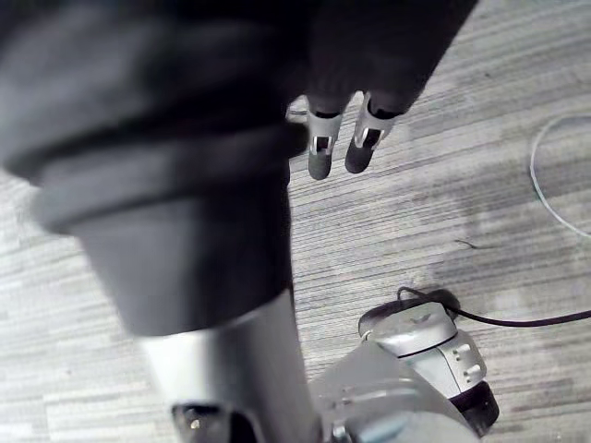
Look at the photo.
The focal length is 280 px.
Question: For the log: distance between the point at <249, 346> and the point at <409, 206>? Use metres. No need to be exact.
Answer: My estimate is 0.53 m.

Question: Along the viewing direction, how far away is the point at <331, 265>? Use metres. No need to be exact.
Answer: I'd estimate 0.56 m.

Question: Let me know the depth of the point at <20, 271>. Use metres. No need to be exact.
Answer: It's roughly 0.74 m from the lens.

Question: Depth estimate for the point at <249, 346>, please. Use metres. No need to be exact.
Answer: It's about 0.08 m away.

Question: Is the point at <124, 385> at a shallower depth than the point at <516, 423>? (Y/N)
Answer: N

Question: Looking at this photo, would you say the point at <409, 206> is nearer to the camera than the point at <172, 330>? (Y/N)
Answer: N

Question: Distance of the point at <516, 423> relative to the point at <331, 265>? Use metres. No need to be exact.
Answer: My estimate is 0.41 m.

